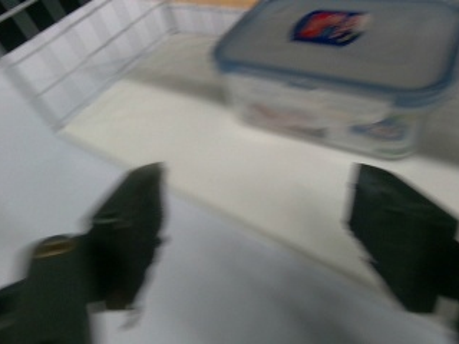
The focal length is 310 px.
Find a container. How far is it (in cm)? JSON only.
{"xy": [342, 68], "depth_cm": 14.6}
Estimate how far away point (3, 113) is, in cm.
30.9
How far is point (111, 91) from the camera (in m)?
0.272
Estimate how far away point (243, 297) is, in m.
0.153
